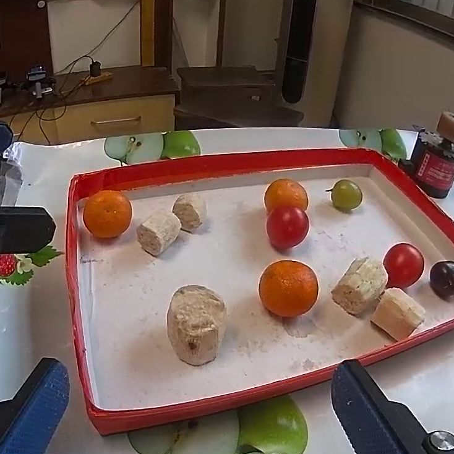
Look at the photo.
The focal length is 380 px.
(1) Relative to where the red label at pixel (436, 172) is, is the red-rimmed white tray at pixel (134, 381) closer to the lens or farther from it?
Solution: Closer.
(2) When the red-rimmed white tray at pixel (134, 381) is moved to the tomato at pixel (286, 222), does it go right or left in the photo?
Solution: Right.
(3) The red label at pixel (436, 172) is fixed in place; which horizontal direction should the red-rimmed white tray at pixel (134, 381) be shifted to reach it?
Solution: Right.
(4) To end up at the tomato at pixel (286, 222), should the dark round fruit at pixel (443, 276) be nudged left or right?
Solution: Left.
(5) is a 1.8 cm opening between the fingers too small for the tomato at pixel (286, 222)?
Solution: Yes.
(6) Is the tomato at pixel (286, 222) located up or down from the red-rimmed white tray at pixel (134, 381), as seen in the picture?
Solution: Up.
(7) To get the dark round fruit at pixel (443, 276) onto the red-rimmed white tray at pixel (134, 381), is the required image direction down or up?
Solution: Down.
